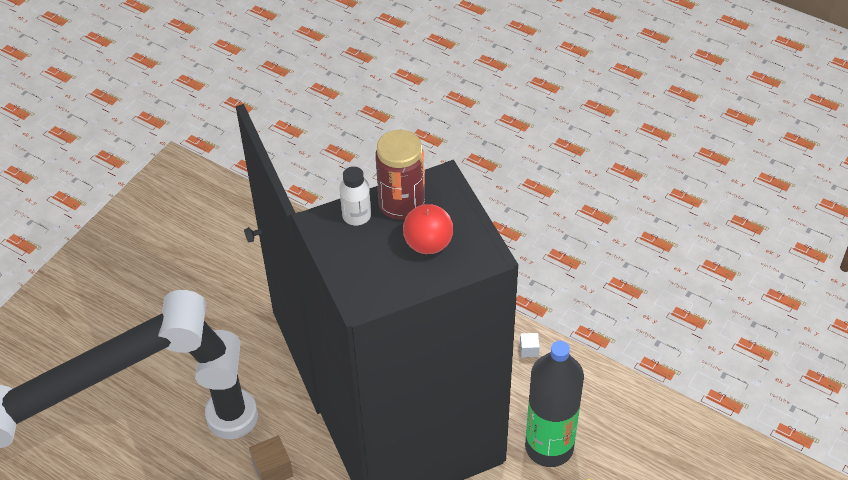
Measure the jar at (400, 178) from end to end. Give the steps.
True size ≈ 13.7 cm
Endpoints: (398, 130), (402, 219)
Size in pixels = √((402 − 398)² + (219 − 130)²) = 89 px
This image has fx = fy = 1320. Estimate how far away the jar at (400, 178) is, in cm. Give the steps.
Distance from the camera = focal length × true size / size in pixels = 1320 × 13.7 / 89 = 203.2 cm
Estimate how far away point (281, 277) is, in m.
2.27
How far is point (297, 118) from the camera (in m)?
4.08
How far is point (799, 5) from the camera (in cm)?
432.9
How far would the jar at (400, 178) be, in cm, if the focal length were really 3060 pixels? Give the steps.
Distance from the camera = focal length × true size / size in pixels = 3060 × 13.7 / 89 = 471.0 cm
